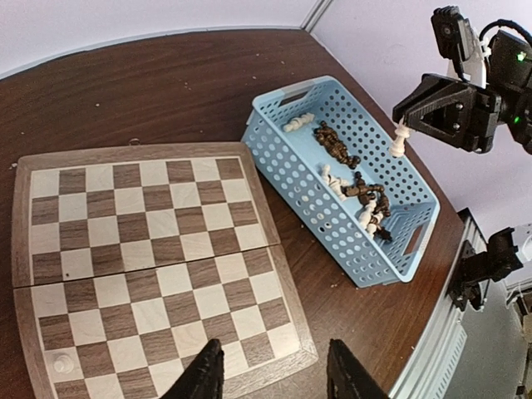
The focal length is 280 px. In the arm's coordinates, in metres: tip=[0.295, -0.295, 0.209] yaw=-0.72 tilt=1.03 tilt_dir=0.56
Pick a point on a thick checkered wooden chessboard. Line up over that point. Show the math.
Thick checkered wooden chessboard: at (150, 257)
Spot straight below the gripper: (190, 351)
Offset right in the image ≈ -0.053 m
Offset up in the image ≈ 0.083 m
Image right, in the arm's axes = (cos(yaw), sin(yaw)) = (cos(-0.72), sin(-0.72)) = (0.752, -0.659)
Image up, in the arm's axes = (-sin(yaw), cos(yaw)) = (0.659, 0.752)
Move = offset right × image right + offset up × image up = -0.053 × (0.752, -0.659) + 0.083 × (0.659, 0.752) = (0.015, 0.097) m
Goal = tip + move = (0.295, -0.295) + (0.015, 0.097) = (0.310, -0.198) m
Distance to move = √(0.015² + 0.097²) = 0.098 m
Lined up to begin with (within 0.02 m)? 0.098 ≥ 0.02, so no
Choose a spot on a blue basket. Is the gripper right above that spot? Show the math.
Blue basket: at (291, 158)
Spot straight below the gripper: (190, 351)
Offset right in the image ≈ 0.078 m
Offset up in the image ≈ 0.216 m
Image right, in the arm's axes = (cos(yaw), sin(yaw)) = (cos(-0.72), sin(-0.72)) = (0.752, -0.659)
Image up, in the arm's axes = (-sin(yaw), cos(yaw)) = (0.659, 0.752)
Move = offset right × image right + offset up × image up = 0.078 × (0.752, -0.659) + 0.216 × (0.659, 0.752) = (0.201, 0.111) m
Goal = tip + move = (0.295, -0.295) + (0.201, 0.111) = (0.496, -0.184) m
Distance to move = √(0.201² + 0.111²) = 0.230 m
Lined up (within 0.02 m)? 0.230 ≥ 0.02, so no
